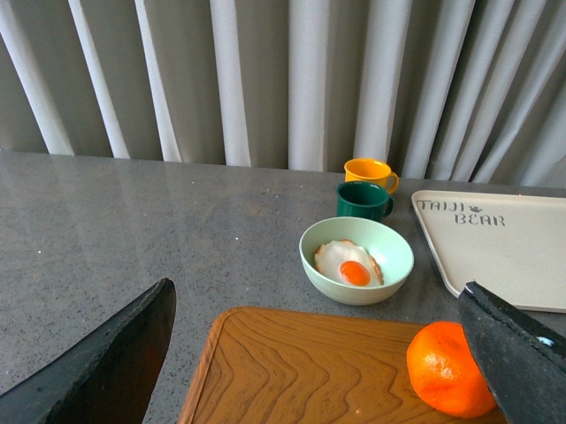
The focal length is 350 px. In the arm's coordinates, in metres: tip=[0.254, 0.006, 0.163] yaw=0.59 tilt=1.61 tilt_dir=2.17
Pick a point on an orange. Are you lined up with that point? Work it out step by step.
Orange: at (447, 370)
Spot straight below the gripper: below the image
Gap right in the image ≈ 0.119 m
Gap up in the image ≈ 0.099 m
Image right, in the arm's axes = (cos(yaw), sin(yaw)) = (cos(0.59), sin(0.59)) = (0.831, 0.556)
Image up, in the arm's axes = (-sin(yaw), cos(yaw)) = (-0.556, 0.831)
Move = gap right * image right + gap up * image up = 0.119 * (0.831, 0.556) + 0.099 * (-0.556, 0.831) = (0.044, 0.148) m
New position = tip + move = (0.254, 0.006) + (0.044, 0.148) = (0.298, 0.154) m
Distance to move = sqrt(0.044^2 + 0.148^2) = 0.154 m
Lined up (within 0.02 m)? 0.154 >= 0.02, so no
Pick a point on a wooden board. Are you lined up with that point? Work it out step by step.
Wooden board: at (301, 370)
Spot straight below the gripper: below the image
Gap right in the image ≈ 0.013 m
Gap up in the image ≈ 0.136 m
Image right, in the arm's axes = (cos(yaw), sin(yaw)) = (cos(0.59), sin(0.59)) = (0.831, 0.556)
Image up, in the arm's axes = (-sin(yaw), cos(yaw)) = (-0.556, 0.831)
Move = gap right * image right + gap up * image up = 0.013 * (0.831, 0.556) + 0.136 * (-0.556, 0.831) = (-0.065, 0.120) m
New position = tip + move = (0.254, 0.006) + (-0.065, 0.120) = (0.189, 0.126) m
Distance to move = sqrt((-0.065)^2 + 0.120^2) = 0.136 m
Lined up (within 0.02 m)? 0.136 >= 0.02, so no
